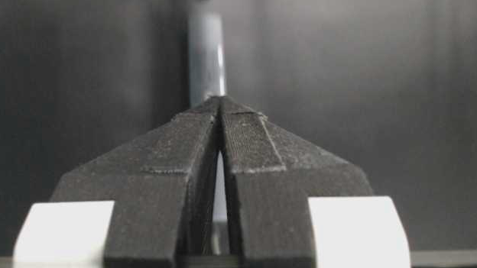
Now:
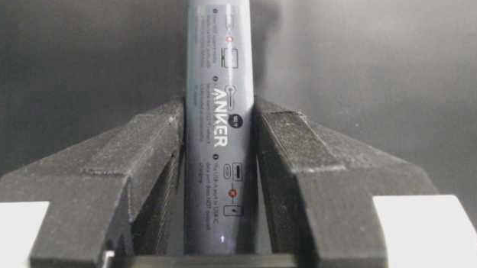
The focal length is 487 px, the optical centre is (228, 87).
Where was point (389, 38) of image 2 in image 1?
[321, 21]
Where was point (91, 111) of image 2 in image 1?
[87, 70]
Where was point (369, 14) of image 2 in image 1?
[307, 2]
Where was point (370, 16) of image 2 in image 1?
[307, 4]
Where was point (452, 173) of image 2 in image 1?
[366, 125]
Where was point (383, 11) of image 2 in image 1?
[317, 0]
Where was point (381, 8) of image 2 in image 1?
out of view
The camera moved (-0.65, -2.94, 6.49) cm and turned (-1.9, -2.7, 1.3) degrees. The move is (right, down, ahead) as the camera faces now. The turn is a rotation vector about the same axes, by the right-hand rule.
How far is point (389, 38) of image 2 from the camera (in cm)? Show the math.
Match in image 1: (321, 21)
Lens distortion: small
Corrected for the turn = (321, 21) rotated by (1.9, 2.7, -1.3) degrees = (344, 1)
Parallax in x = 344 - 389 = -45 px
Pixels from centre = 344 - 228 = 116 px
Depth = (focal length * move right - pixels from centre * move ahead) / parallax = (487 * (-0.65) - 116 * 6.49) / (-45) = (-316.55 - 752.84) / (-45) = -1069.39 / (-45) = 23.8 cm
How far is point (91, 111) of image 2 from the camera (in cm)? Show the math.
Match in image 1: (87, 70)
Lens distortion: small
Corrected for the turn = (87, 70) rotated by (1.9, 2.7, -1.3) degrees = (111, 57)
Parallax in y = 57 - 111 = -54 px
Pixels from centre = 57 - 87 = -30 px
Depth = (focal length * move down - pixels from centre * move ahead) / parallax = (487 * (-2.94) - (-30) * 6.49) / (-54) = (-1431.78 - (-194.7)) / (-54) = -1237.08 / (-54) = 22.9 cm
